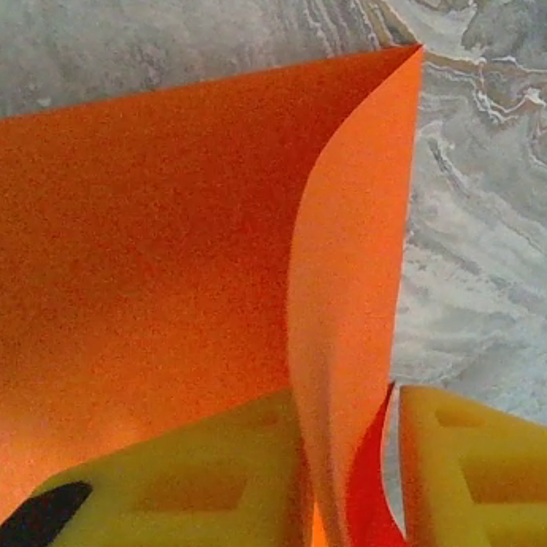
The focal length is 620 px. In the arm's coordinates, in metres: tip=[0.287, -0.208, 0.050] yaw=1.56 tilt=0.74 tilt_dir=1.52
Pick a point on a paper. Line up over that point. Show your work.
Paper: pixel (103, 268)
Spot straight below the gripper: (228, 311)
Gap right in the image ≈ -0.020 m
Gap up in the image ≈ 0.019 m
Image right, in the arm's axes = (cos(yaw), sin(yaw)) = (cos(1.56), sin(1.56)) = (0.011, 1.000)
Image up, in the arm's axes = (-sin(yaw), cos(yaw)) = (-1.000, 0.011)
Move = gap right × image right + gap up × image up = -0.020 × (0.011, 1.000) + 0.019 × (-1.000, 0.011) = (-0.019, -0.020) m
Target = tip + move = (0.287, -0.208) + (-0.019, -0.020) = (0.268, -0.228) m
Distance to move = √((-0.019)² + (-0.020)²) = 0.028 m
Lined up already (within 0.02 m)? 0.028 ≥ 0.02, so no
